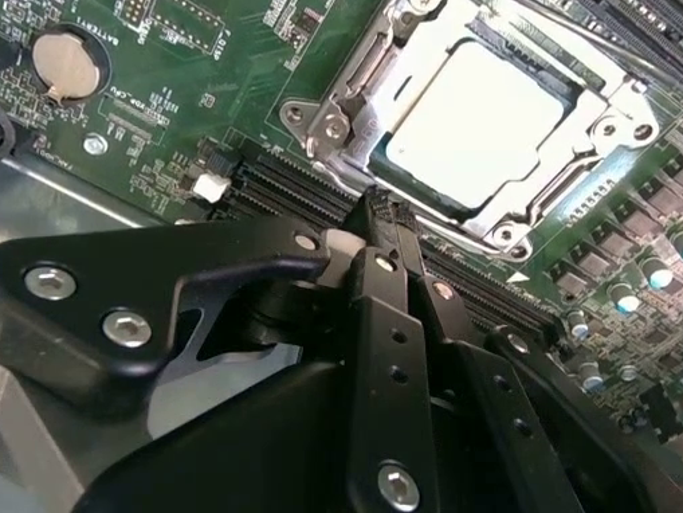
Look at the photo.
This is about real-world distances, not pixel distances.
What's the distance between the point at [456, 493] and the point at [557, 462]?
approximately 17 millimeters
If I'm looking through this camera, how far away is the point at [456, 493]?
approximately 74 millimeters
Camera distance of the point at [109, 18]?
approximately 156 millimeters
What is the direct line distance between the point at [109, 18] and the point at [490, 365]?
approximately 144 millimeters
